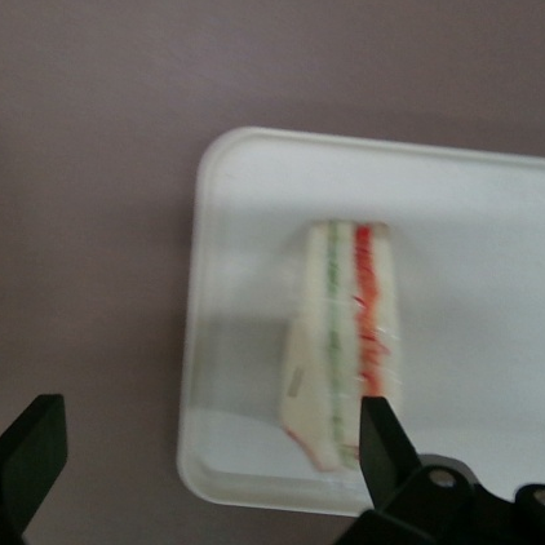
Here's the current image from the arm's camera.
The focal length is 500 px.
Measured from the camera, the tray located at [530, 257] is 32.6 centimeters away.
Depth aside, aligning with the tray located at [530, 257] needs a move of 19.4 centimeters to the right and 1.5 centimeters up.
